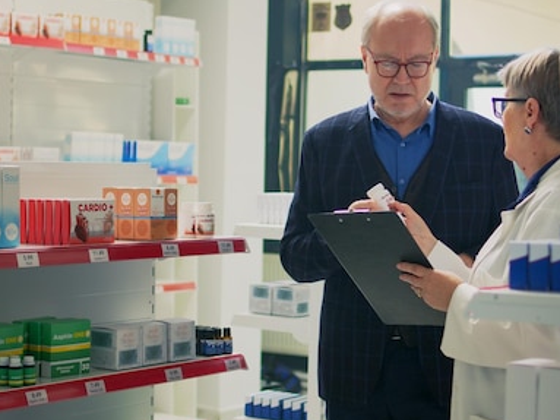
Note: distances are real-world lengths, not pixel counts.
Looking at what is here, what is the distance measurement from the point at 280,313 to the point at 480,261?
11.3 ft

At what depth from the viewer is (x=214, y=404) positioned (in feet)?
26.6

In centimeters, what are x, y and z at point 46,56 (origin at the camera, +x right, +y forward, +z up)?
(-146, 732, 96)

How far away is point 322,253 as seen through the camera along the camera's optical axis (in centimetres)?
334

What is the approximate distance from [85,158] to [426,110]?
4.00 metres

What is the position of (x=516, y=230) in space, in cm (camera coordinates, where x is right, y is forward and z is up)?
(53, 268, -5)

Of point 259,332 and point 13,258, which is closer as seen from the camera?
point 13,258

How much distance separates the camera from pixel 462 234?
10.9 ft

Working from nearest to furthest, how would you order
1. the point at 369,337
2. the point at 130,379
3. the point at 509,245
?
the point at 509,245 → the point at 369,337 → the point at 130,379

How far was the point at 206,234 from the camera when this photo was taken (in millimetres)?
4389

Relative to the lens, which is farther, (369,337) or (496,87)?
(496,87)

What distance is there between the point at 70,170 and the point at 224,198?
12.2 feet

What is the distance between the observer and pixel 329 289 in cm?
337

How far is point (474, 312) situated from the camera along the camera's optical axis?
231cm

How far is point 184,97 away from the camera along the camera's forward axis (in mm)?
7810

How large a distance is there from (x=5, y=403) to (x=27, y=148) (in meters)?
3.34

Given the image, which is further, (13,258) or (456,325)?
(13,258)

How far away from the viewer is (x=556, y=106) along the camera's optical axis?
8.72 feet

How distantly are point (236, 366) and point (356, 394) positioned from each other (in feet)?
4.03

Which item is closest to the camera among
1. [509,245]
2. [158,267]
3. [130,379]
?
[509,245]

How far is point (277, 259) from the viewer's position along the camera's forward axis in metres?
9.75

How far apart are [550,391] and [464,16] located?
6.97m

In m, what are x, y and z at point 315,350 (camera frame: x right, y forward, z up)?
(0.17, 5.81, -0.69)
